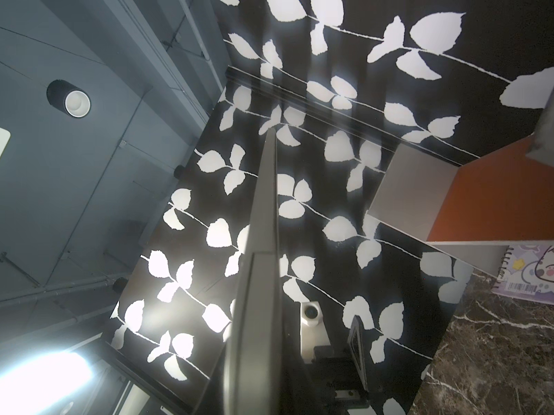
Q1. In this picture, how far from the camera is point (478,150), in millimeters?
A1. 647 mm

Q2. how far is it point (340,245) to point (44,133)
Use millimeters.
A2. 2352 mm

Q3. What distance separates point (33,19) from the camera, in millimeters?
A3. 1452 mm

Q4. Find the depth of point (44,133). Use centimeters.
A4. 169.9 cm

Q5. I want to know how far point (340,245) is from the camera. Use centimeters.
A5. 75.5 cm

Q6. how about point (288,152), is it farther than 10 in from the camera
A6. yes

